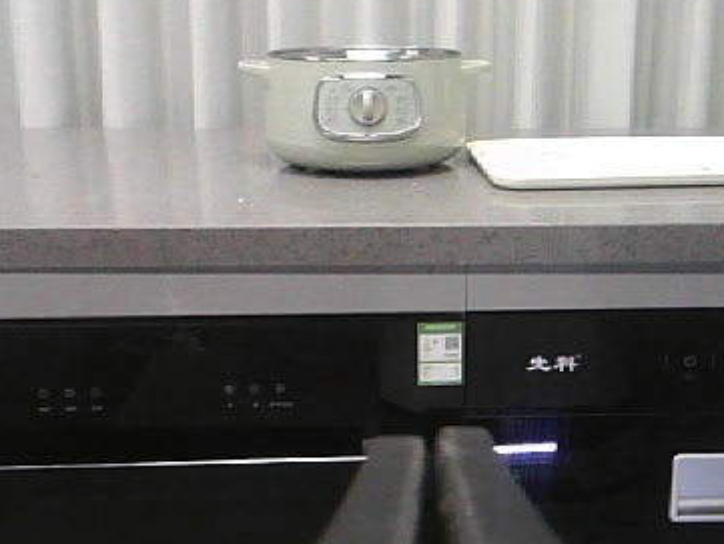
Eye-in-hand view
How far back from the lens is the point at (560,354)?
=> About 37.6in
What depth does the camera see the point at (364,23) at?
=> About 58.3in
Which is the more faraway one, the point at (720,400) or the point at (396,13)?
=> The point at (396,13)
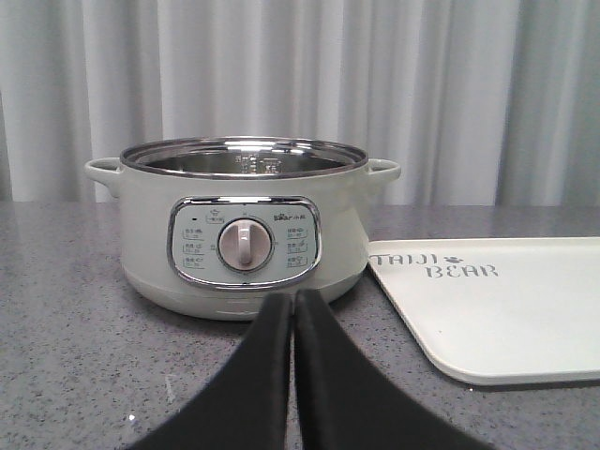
How far back from the lens is the point at (125,51)?
=> About 29.9in
What depth does the camera see the point at (109,276) at?
=> About 19.5in
Which is the more faraway one, the point at (371,415) or the point at (412,204)?
=> The point at (412,204)
